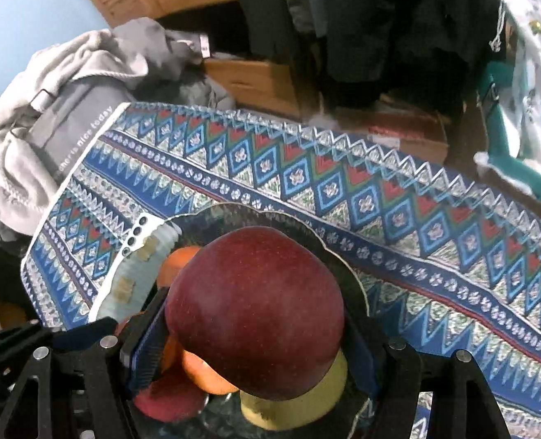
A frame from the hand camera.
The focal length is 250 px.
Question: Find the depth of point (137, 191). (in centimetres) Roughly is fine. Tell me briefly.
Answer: Point (137, 191) sits 31 centimetres from the camera.

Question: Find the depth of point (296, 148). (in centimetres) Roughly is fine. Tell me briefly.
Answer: Point (296, 148) sits 26 centimetres from the camera.

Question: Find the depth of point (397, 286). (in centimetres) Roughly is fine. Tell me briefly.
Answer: Point (397, 286) sits 18 centimetres from the camera.

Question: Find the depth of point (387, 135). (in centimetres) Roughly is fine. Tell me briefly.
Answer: Point (387, 135) sits 54 centimetres from the camera.

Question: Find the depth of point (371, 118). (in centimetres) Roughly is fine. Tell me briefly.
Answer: Point (371, 118) sits 58 centimetres from the camera.

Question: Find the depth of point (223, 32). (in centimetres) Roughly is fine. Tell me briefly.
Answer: Point (223, 32) sits 68 centimetres from the camera.

